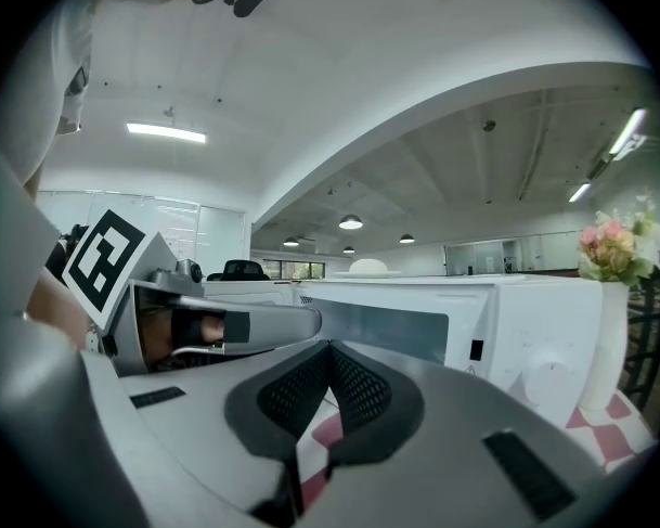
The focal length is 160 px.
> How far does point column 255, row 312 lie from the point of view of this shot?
Approx. 100 millimetres.
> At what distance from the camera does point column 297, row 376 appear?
Approx. 73 millimetres.
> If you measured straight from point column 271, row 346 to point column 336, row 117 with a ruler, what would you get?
Approx. 2105 millimetres.
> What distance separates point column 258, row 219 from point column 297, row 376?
Approx. 3411 millimetres.
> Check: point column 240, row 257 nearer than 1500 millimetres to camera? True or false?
False.
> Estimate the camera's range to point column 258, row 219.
Approx. 3037 millimetres.
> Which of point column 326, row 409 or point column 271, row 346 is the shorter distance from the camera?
Point column 271, row 346.
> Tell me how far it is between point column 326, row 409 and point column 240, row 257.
Approx. 3453 millimetres.
